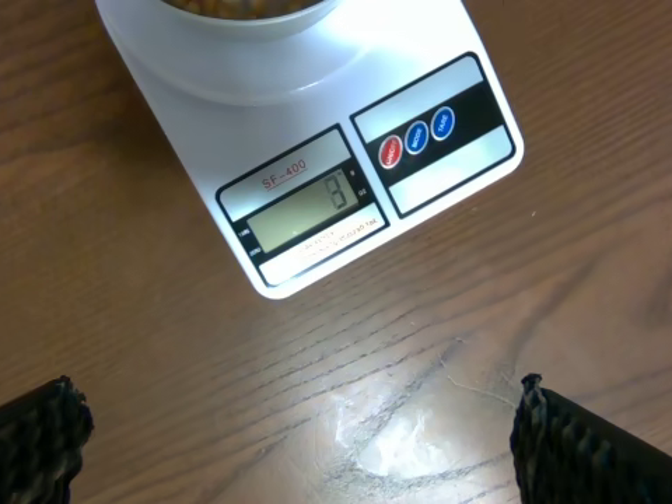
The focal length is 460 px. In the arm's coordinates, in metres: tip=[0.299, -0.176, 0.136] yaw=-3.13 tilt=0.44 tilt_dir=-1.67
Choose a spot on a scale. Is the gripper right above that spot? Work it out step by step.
Scale: at (339, 126)
Spot straight below the gripper: (288, 310)
Gap right in the picture ≈ 0.022 m
Gap up in the picture ≈ 0.091 m
Picture right, in the arm's axes = (cos(yaw), sin(yaw)) = (cos(-3.13), sin(-3.13)) = (-1.000, -0.012)
Picture up, in the arm's axes = (-sin(yaw), cos(yaw)) = (0.012, -1.000)
Move = gap right × picture right + gap up × picture up = 0.022 × (-1.000, -0.012) + 0.091 × (0.012, -1.000) = (-0.021, -0.091) m
Target = tip + move = (0.299, -0.176) + (-0.021, -0.091) = (0.278, -0.267) m
Distance to move = √((-0.021)² + (-0.091)²) = 0.093 m
Lined up (within 0.02 m)? 0.093 ≥ 0.02, so no
